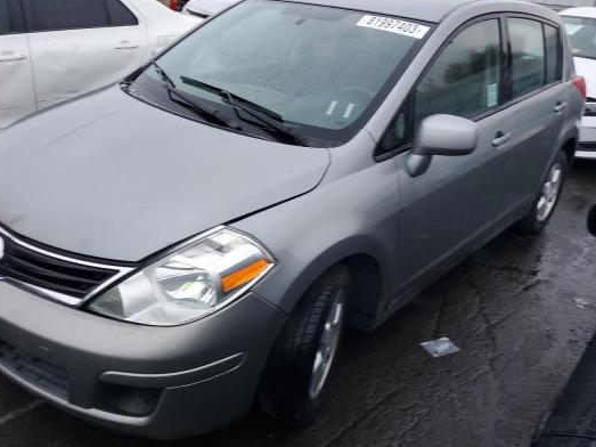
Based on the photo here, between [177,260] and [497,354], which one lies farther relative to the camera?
[497,354]

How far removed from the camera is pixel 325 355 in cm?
262

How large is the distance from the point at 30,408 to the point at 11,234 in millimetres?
830

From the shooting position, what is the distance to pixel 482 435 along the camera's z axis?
2.76 metres

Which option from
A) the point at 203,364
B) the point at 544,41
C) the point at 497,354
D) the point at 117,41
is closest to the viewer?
the point at 203,364

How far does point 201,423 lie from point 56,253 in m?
0.76

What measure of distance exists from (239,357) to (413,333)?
5.19ft

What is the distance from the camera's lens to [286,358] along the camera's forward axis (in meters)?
2.31

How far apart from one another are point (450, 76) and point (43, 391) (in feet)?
7.56

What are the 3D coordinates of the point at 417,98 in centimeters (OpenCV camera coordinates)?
(55, -57, 284)

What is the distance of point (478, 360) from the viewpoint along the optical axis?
129 inches

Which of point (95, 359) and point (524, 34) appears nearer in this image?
point (95, 359)

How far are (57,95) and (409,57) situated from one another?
3.07 m

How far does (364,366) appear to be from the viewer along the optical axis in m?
3.11

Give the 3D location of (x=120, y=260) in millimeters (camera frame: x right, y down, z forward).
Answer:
(-581, 121, 2007)

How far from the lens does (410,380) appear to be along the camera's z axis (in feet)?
10.0

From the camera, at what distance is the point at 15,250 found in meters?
2.11

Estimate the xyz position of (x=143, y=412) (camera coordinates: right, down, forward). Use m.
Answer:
(-0.51, 0.62, 2.04)

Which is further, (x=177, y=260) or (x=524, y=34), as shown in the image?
(x=524, y=34)

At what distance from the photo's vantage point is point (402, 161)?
2748mm

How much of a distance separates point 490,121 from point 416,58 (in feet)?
2.55

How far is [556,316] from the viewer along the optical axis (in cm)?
381

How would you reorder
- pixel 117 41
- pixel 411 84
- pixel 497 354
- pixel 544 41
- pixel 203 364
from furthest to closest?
1. pixel 117 41
2. pixel 544 41
3. pixel 497 354
4. pixel 411 84
5. pixel 203 364
